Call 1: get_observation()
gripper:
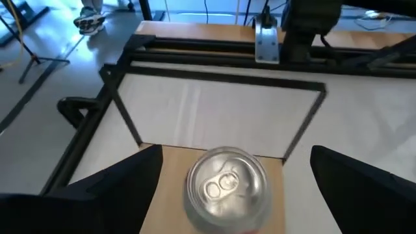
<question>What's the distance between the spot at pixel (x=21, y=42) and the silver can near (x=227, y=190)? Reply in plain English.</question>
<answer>Taking depth into account, the spot at pixel (x=21, y=42) and the silver can near (x=227, y=190) are 2.278 m apart.</answer>
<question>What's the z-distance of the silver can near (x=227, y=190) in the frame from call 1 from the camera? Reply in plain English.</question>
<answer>The distance from the camera to the silver can near (x=227, y=190) in the frame from call 1 comes out to 0.135 m.</answer>
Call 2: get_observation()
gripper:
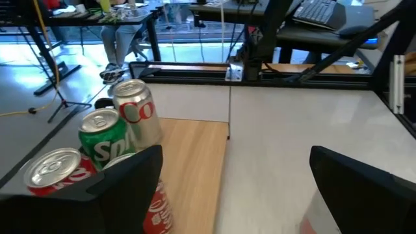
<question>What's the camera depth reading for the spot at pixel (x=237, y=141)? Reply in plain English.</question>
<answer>The depth at the spot at pixel (x=237, y=141) is 0.473 m.</answer>
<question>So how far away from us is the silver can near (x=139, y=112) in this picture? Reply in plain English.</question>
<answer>Relative to the camera, the silver can near (x=139, y=112) sits at a depth of 0.351 m.</answer>
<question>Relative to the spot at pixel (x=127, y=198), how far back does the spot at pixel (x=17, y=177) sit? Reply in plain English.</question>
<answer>Relative to the spot at pixel (x=127, y=198), the spot at pixel (x=17, y=177) is further back by 1.366 m.</answer>
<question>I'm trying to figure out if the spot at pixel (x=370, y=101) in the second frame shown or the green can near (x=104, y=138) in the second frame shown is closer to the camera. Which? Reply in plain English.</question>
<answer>Comparing the spot at pixel (x=370, y=101) in the second frame shown with the green can near (x=104, y=138) in the second frame shown, the nearer to the camera is the green can near (x=104, y=138) in the second frame shown.</answer>
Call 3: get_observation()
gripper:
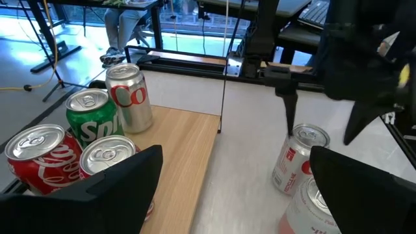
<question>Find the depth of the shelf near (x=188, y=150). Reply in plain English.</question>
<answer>Looking through the camera, the shelf near (x=188, y=150) is about 0.379 m away.</answer>
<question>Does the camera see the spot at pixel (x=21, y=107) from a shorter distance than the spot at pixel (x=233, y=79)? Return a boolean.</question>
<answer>False</answer>
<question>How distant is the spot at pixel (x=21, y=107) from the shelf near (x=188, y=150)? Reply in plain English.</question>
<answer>The distance from the shelf near (x=188, y=150) to the spot at pixel (x=21, y=107) is 2.149 m.</answer>
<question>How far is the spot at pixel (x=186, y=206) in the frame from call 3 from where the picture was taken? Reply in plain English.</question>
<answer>The distance from the camera to the spot at pixel (x=186, y=206) in the frame from call 3 comes out to 0.300 m.</answer>
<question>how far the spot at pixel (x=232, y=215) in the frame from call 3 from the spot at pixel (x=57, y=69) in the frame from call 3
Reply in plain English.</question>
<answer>The direct distance between the spot at pixel (x=232, y=215) in the frame from call 3 and the spot at pixel (x=57, y=69) in the frame from call 3 works out to 2.713 m.</answer>
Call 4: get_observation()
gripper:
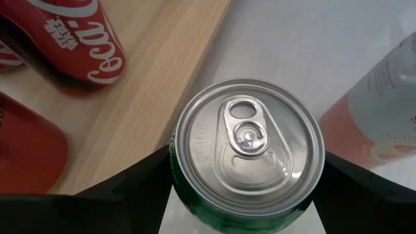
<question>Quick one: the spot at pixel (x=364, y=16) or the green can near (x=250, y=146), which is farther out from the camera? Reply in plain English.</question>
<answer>Given the green can near (x=250, y=146) and the spot at pixel (x=364, y=16), the farther one from the lens is the spot at pixel (x=364, y=16).</answer>
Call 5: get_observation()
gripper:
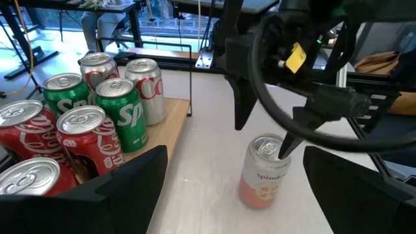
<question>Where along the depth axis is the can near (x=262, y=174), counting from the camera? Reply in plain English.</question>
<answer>As far as I can tell, the can near (x=262, y=174) is 0.294 m from the camera.</answer>
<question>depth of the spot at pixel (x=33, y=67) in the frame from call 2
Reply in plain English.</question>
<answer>Along the camera's viewing axis, the spot at pixel (x=33, y=67) in the frame from call 2 is 2.853 m out.</answer>
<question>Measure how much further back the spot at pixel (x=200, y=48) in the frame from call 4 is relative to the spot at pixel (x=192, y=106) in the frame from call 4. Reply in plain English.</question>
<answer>The front-to-back separation from the spot at pixel (x=192, y=106) in the frame from call 4 back to the spot at pixel (x=200, y=48) in the frame from call 4 is 0.112 m.</answer>
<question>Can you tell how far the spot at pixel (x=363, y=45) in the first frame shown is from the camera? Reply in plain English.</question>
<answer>Relative to the camera, the spot at pixel (x=363, y=45) in the first frame shown sits at a depth of 0.469 m.</answer>
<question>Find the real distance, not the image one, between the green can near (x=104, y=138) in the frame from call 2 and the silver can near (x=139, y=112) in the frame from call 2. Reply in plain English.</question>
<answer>A string stretched from the green can near (x=104, y=138) in the frame from call 2 to the silver can near (x=139, y=112) in the frame from call 2 would measure 0.088 m.</answer>
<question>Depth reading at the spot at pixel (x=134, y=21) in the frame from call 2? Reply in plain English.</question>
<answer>The distance from the camera to the spot at pixel (x=134, y=21) in the frame from call 2 comes out to 1.684 m.</answer>
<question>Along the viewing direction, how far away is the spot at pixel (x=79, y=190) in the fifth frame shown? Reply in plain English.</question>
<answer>The camera sees the spot at pixel (x=79, y=190) in the fifth frame shown at a depth of 0.061 m.</answer>
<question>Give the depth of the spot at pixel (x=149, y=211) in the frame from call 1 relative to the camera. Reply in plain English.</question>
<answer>The range from the camera to the spot at pixel (x=149, y=211) in the frame from call 1 is 0.238 m.</answer>
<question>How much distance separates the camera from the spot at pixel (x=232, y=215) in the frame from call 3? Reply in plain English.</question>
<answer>The distance from the camera to the spot at pixel (x=232, y=215) in the frame from call 3 comes out to 0.338 m.</answer>
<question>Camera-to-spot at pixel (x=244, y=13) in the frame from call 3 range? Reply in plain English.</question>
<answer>From the lens, the spot at pixel (x=244, y=13) in the frame from call 3 is about 0.886 m away.</answer>
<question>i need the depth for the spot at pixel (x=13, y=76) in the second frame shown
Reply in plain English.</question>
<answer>The spot at pixel (x=13, y=76) in the second frame shown is at a depth of 2.649 m.</answer>
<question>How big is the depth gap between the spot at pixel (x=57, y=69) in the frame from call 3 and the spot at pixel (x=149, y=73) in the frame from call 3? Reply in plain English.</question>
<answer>The distance from the camera to the spot at pixel (x=57, y=69) in the frame from call 3 exceeds that to the spot at pixel (x=149, y=73) in the frame from call 3 by 1.635 m.</answer>
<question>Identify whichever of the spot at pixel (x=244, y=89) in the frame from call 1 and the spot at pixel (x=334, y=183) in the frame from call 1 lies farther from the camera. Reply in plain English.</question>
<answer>Between the spot at pixel (x=244, y=89) in the frame from call 1 and the spot at pixel (x=334, y=183) in the frame from call 1, the one lying at greater depth is the spot at pixel (x=244, y=89) in the frame from call 1.</answer>
